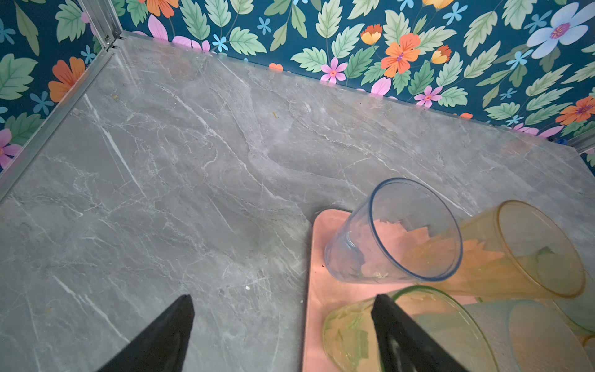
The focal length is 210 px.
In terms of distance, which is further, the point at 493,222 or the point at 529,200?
the point at 529,200

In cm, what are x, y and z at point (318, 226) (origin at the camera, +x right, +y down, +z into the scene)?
(4.8, 5.3, 30.6)

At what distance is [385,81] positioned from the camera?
1.611ft

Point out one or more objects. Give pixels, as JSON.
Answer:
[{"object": "green glass", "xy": [347, 335]}]

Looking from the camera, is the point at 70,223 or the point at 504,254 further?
the point at 70,223

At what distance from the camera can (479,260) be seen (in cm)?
20.8

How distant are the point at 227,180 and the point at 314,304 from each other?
0.655ft

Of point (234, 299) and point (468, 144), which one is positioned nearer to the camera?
point (234, 299)

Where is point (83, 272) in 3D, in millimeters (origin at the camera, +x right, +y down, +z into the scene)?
(-226, 88, 233)

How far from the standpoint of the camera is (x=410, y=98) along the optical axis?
1.704 feet

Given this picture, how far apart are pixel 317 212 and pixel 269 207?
0.247 feet

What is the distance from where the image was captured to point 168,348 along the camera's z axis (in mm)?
65

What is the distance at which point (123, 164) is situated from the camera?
296 millimetres

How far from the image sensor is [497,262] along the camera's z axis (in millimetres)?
192

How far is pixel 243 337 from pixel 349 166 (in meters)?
0.290

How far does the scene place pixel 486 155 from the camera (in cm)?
46.7

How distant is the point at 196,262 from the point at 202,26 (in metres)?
0.432

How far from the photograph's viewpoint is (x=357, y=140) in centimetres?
40.9
